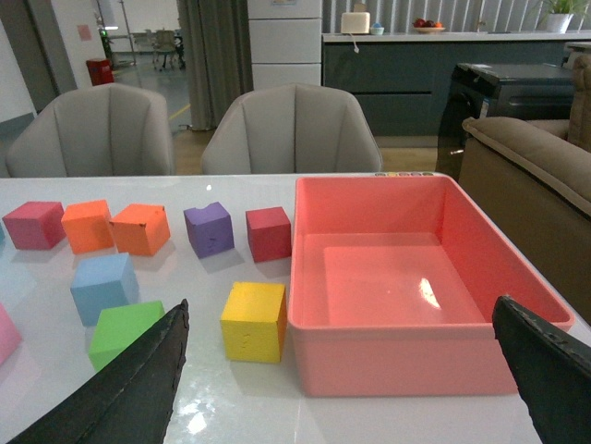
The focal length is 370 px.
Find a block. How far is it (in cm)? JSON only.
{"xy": [253, 321], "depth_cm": 37.5}
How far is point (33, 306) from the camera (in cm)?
49.5
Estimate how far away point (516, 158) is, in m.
1.429
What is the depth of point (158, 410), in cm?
8.2
